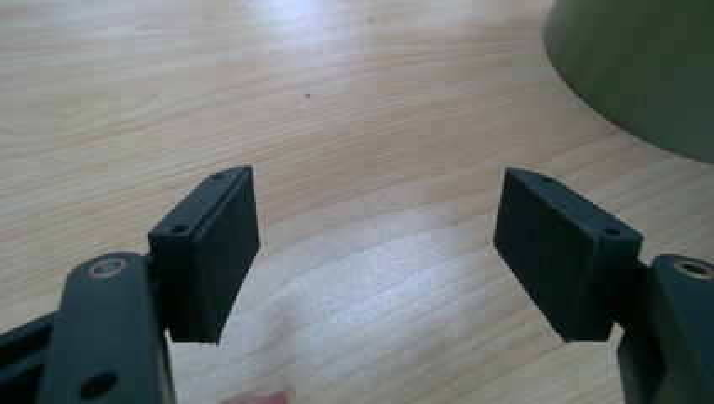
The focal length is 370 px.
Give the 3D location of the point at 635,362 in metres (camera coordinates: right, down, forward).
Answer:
(0.050, 0.029, 0.065)

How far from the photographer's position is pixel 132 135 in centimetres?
17.7

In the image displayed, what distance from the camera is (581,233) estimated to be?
0.074m

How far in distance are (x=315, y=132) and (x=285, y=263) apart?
0.231ft

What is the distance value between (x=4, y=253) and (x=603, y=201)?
10.13 inches

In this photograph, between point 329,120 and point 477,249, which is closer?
point 477,249

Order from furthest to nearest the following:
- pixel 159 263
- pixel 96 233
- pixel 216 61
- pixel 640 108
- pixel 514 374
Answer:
pixel 216 61 > pixel 640 108 > pixel 96 233 > pixel 514 374 > pixel 159 263

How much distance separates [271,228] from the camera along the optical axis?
155mm

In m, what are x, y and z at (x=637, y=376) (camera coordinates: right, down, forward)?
(0.049, 0.031, 0.064)

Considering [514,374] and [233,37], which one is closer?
[514,374]

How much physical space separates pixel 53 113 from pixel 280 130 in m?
0.115

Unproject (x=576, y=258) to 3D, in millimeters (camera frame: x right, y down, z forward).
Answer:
(46, 12, 76)

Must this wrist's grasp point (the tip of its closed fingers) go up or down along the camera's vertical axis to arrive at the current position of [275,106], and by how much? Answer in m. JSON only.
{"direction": "up", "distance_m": 0.045}

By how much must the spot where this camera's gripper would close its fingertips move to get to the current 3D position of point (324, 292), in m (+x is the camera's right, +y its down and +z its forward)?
(-0.017, 0.040, 0.034)

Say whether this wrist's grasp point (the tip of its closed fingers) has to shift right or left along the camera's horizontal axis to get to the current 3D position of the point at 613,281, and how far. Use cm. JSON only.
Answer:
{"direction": "right", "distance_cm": 4.7}

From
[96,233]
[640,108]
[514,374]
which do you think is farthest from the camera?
[640,108]

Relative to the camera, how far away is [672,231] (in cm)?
16.3

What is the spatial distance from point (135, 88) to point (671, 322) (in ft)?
0.755

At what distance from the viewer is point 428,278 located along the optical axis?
14.6cm

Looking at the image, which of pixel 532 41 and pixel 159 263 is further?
pixel 532 41

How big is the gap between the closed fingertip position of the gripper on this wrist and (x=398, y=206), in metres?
0.057

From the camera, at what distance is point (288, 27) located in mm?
226

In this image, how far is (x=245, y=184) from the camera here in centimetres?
10.1

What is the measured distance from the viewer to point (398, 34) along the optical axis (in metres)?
0.227

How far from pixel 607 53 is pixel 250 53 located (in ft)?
0.623

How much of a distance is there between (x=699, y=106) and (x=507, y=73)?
3.50 inches

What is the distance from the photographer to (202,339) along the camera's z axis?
80 mm
